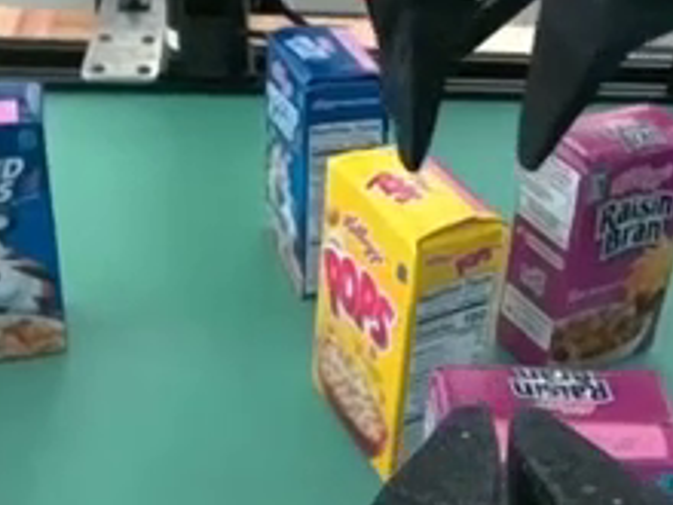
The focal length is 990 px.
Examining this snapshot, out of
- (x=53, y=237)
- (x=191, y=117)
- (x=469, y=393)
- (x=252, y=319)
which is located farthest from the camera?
(x=191, y=117)

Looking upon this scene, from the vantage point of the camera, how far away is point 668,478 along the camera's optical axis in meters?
0.27

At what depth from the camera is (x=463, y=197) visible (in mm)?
371

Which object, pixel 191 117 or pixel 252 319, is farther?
pixel 191 117

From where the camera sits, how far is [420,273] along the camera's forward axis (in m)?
0.36

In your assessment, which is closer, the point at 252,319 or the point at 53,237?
the point at 53,237

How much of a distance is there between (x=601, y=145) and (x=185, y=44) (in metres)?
0.36

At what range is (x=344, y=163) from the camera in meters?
0.40

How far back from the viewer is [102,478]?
41.1cm

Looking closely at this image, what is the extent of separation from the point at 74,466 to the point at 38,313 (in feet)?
0.26

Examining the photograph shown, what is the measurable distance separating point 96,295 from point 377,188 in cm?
19.8

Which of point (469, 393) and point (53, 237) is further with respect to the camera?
point (53, 237)

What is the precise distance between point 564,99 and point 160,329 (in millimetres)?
241

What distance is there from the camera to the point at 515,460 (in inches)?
3.57

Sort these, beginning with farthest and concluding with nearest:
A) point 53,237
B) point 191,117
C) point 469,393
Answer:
1. point 191,117
2. point 53,237
3. point 469,393

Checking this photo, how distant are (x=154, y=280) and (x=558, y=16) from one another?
26.9cm

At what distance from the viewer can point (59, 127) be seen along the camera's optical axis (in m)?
0.65

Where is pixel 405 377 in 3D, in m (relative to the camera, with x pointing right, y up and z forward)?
(0.027, -0.049, 0.383)

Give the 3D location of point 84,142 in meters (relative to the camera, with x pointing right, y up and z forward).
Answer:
(-0.157, 0.069, 0.638)

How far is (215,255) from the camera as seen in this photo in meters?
0.55

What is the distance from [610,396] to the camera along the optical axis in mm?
285

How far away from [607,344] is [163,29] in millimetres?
426

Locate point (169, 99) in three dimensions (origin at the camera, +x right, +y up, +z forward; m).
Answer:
(-0.113, 0.104, 0.692)
